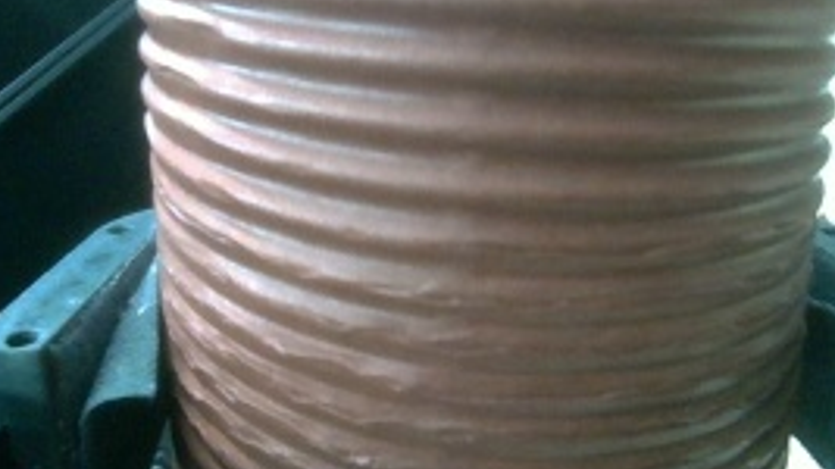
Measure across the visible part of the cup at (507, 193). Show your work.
Actual span ≈ 6.5 cm
Endpoints: (154, 193), (820, 193)
Apparent span = 820 - 154 = 666 px
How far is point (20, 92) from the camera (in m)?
1.155
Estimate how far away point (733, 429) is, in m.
0.066
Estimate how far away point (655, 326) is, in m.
0.059
